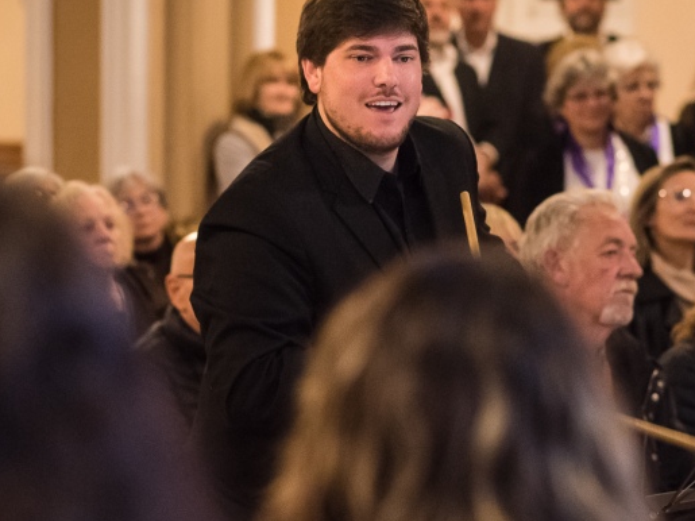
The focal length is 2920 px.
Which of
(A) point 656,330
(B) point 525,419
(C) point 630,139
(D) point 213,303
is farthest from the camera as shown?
(C) point 630,139

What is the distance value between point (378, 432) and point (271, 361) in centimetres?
254

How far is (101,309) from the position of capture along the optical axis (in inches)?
67.6

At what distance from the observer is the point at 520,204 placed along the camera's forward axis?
429 inches

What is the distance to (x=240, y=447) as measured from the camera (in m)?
4.80

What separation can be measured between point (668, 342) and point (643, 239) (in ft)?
1.96

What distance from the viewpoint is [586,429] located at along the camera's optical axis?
81.3 inches

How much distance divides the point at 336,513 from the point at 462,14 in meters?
10.8

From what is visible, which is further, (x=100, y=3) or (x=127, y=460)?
(x=100, y=3)

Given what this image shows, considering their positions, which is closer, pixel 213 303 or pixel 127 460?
pixel 127 460

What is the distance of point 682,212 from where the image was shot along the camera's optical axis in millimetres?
9444

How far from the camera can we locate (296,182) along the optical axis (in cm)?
486

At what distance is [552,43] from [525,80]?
51 centimetres

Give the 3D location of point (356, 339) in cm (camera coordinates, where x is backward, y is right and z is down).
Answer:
(-210, 1, 6)

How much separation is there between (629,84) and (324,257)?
23.1 ft

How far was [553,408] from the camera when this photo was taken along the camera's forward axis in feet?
6.71

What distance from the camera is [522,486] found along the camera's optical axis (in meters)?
2.06

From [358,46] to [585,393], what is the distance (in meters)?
2.91

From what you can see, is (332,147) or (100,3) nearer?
(332,147)

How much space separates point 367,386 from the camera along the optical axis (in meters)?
2.07

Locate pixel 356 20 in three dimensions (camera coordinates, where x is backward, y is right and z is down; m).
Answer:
(-4.94, 0.02, -0.40)

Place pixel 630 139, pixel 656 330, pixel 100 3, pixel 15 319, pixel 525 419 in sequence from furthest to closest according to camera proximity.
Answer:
pixel 100 3
pixel 630 139
pixel 656 330
pixel 525 419
pixel 15 319

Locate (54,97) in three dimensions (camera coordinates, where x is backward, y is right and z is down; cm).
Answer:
(-1315, -132, -73)
